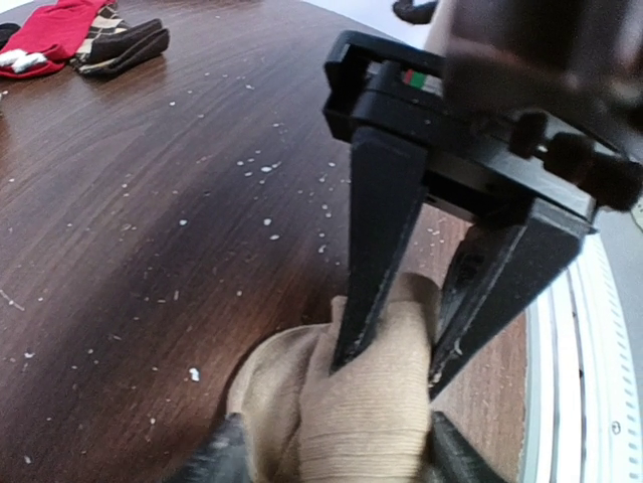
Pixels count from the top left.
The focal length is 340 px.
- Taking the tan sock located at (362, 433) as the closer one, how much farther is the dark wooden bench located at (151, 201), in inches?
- About 2.9 in
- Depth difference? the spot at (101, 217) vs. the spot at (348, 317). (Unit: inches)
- About 1.6 in
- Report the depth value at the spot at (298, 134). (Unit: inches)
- About 8.7 in
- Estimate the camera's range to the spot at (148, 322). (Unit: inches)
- About 4.6 in
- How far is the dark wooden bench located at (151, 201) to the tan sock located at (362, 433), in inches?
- About 5.5 in
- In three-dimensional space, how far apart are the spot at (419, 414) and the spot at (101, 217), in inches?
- About 6.1 in
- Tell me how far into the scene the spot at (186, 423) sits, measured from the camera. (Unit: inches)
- About 4.0 in
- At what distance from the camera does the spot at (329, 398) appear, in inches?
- About 3.5 in
